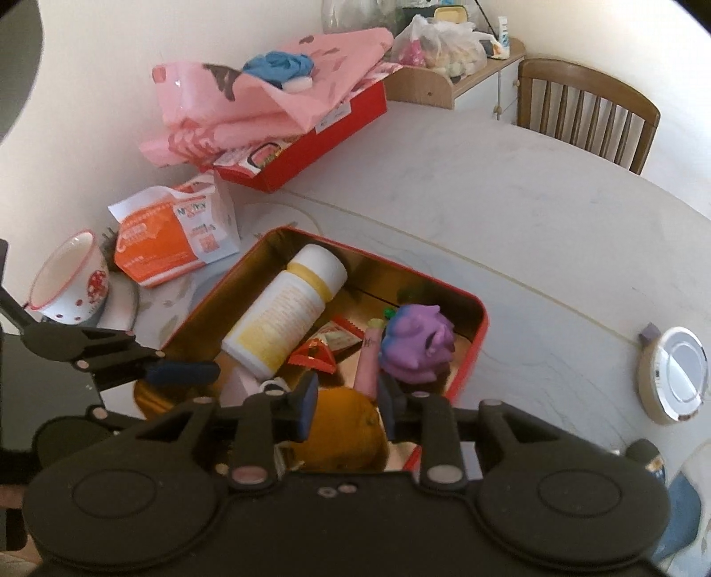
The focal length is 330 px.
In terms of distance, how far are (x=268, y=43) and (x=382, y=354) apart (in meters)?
0.59

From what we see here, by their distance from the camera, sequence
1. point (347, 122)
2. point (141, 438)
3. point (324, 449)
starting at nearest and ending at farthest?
point (141, 438)
point (324, 449)
point (347, 122)

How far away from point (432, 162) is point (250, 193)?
0.806 feet

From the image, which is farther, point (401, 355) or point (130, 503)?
point (401, 355)

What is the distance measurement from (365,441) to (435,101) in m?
0.56

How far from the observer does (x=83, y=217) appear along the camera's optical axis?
0.39 meters

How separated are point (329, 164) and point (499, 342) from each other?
0.33 meters

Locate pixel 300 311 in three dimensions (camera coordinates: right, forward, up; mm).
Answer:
(-34, 231, -6)

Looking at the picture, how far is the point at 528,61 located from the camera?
2.142 ft

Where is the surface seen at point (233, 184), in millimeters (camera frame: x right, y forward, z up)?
(-172, 449, 175)

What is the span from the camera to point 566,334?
22.5cm

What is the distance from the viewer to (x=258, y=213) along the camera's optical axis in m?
0.39

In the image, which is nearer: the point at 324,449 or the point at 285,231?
the point at 324,449

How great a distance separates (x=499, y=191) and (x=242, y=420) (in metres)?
0.36

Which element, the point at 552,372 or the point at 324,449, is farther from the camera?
the point at 552,372

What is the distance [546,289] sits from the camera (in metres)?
0.25

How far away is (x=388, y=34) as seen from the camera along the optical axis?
0.39 meters

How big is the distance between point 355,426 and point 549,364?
157 millimetres

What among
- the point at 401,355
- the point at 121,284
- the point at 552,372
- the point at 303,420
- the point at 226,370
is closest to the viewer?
the point at 303,420

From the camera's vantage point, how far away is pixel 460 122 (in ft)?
1.46

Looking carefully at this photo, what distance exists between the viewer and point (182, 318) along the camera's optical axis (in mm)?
312

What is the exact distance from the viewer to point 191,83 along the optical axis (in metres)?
0.28

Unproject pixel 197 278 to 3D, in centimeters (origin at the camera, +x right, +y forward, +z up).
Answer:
(-16.9, 34.2, 2.7)
